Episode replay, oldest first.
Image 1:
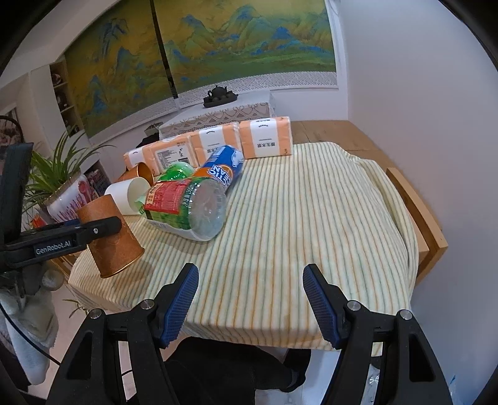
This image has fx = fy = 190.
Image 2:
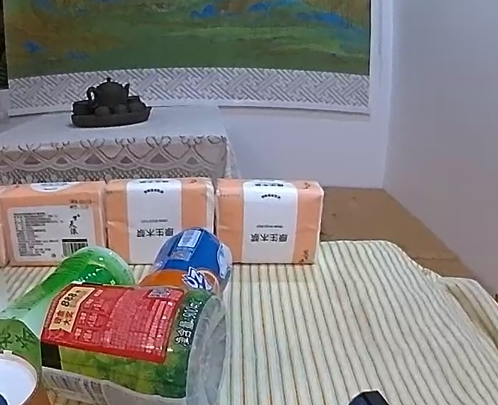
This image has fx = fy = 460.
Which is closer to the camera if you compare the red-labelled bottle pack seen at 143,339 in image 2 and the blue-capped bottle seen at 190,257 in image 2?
The red-labelled bottle pack.

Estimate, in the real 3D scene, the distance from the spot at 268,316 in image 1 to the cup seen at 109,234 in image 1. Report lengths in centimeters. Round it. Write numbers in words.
Nineteen centimetres.

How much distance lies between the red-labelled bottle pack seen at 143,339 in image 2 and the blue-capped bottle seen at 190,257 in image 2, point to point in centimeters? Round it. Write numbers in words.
Thirteen centimetres.

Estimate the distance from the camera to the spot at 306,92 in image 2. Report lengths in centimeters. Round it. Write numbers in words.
One hundred eighty-four centimetres.

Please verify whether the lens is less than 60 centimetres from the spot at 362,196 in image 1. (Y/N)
Y.

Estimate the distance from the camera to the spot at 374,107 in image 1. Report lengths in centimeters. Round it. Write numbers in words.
Ninety-four centimetres.

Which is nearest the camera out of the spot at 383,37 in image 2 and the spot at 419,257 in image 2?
The spot at 419,257 in image 2.

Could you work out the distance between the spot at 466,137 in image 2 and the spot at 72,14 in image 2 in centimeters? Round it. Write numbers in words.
One hundred forty-nine centimetres.

